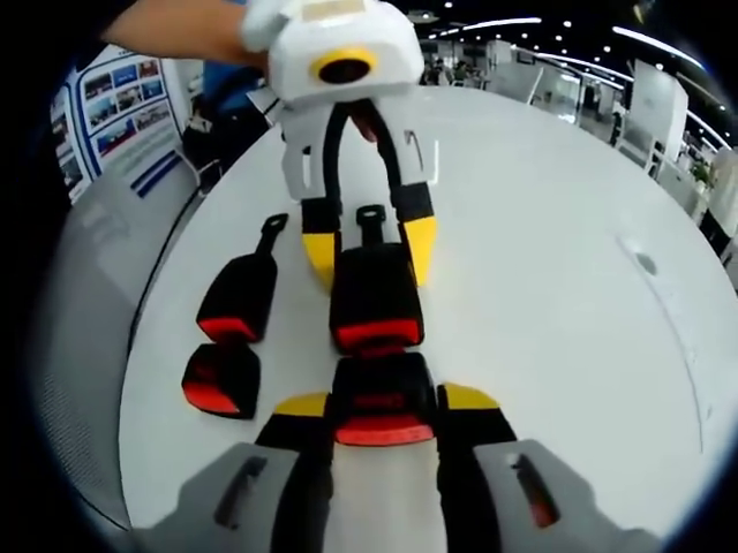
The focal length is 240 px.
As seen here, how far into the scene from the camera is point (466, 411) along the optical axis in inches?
3.02

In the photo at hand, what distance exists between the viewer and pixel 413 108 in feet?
0.37

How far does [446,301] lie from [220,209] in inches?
13.68

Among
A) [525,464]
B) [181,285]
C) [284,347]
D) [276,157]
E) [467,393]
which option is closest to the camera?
[525,464]

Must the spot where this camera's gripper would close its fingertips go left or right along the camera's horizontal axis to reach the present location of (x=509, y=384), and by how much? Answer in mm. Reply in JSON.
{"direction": "right", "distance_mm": 73}

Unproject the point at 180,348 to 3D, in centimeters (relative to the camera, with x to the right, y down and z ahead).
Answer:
(-17.6, 6.0, 15.6)

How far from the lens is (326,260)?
0.509 feet

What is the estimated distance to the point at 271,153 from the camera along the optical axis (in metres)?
0.44

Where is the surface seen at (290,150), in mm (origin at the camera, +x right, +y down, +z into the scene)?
(-53, -79, 125)

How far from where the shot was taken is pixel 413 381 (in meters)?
0.10

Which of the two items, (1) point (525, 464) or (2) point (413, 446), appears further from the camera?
(2) point (413, 446)

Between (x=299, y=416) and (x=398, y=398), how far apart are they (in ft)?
0.14

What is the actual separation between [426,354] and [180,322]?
223mm

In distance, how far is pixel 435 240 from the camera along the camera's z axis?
202 mm

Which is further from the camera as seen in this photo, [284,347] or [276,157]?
[276,157]

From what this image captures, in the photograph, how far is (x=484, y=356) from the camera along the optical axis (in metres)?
0.13

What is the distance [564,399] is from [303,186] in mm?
210

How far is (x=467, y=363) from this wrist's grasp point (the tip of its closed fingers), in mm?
51

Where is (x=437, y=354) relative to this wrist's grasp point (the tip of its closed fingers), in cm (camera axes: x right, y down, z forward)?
(3.2, -1.7, 1.4)

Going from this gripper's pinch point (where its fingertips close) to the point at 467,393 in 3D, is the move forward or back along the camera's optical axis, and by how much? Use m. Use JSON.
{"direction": "back", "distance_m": 0.036}

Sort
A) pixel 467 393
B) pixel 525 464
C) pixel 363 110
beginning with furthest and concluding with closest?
pixel 363 110, pixel 467 393, pixel 525 464

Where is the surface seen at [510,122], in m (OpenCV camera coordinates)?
(0.358, -0.431, 0.484)

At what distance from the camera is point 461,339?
0.14 meters

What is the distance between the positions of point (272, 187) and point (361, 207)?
0.17 metres

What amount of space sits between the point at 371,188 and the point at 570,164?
0.39 meters

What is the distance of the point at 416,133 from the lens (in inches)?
4.84

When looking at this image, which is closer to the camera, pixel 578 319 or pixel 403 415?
pixel 403 415
